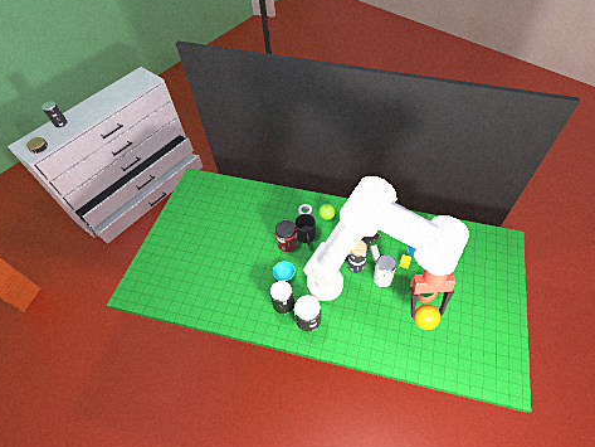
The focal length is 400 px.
What is the depth value of pixel (424, 301)? Answer in cm.
=> 134 centimeters
What is the depth value of the jar near (307, 312)? Answer in cm.
=> 124 centimeters
What is the depth value of the mug near (305, 224)? Answer in cm.
=> 154 centimeters
What is the depth value of the can near (384, 271)? Answer in cm.
=> 129 centimeters
What is the depth value of pixel (264, 258)? Answer in cm.
=> 148 centimeters
What is the depth value of pixel (496, 103)? Answer in cm.
=> 133 centimeters
Which is farther out, pixel (316, 316) or pixel (312, 237)?
=> Pixel (312, 237)
Which is the more faraway one, pixel (133, 389) or pixel (330, 294)?
=> Pixel (133, 389)
